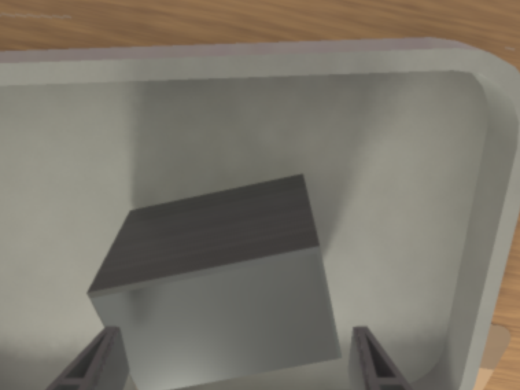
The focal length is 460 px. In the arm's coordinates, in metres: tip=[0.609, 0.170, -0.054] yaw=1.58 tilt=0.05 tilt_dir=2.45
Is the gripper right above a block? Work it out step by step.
Block: pixel (218, 287)
Going straight down, the gripper lands at: (239, 322)
Gap right in the picture ≈ -0.005 m
Gap up in the picture ≈ 0.013 m
Picture right, in the arm's axes = (cos(yaw), sin(yaw)) = (cos(1.58), sin(1.58)) = (-0.009, 1.000)
Picture up, in the arm's axes = (-sin(yaw), cos(yaw)) = (-1.000, -0.009)
Move = gap right × picture right + gap up × picture up = -0.005 × (-0.009, 1.000) + 0.013 × (-1.000, -0.009) = (-0.013, -0.005) m
Goal = tip + move = (0.609, 0.170) + (-0.013, -0.005) = (0.596, 0.165) m
Distance to move = √((-0.013)² + (-0.005)²) = 0.014 m
Lined up (within 0.02 m)? 0.014 < 0.02, so yes
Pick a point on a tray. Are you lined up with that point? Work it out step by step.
Tray: pixel (66, 165)
Going straight down, the gripper lands at: (239, 322)
Gap right in the picture ≈ -0.064 m
Gap up in the picture ≈ 0.029 m
Picture right, in the arm's axes = (cos(yaw), sin(yaw)) = (cos(1.58), sin(1.58)) = (-0.009, 1.000)
Picture up, in the arm's axes = (-sin(yaw), cos(yaw)) = (-1.000, -0.009)
Move = gap right × picture right + gap up × picture up = -0.064 × (-0.009, 1.000) + 0.029 × (-1.000, -0.009) = (-0.028, -0.064) m
Goal = tip + move = (0.609, 0.170) + (-0.028, -0.064) = (0.581, 0.106) m
Distance to move = √((-0.028)² + (-0.064)²) = 0.070 m
Lined up (within 0.02 m)? 0.070 ≥ 0.02, so no
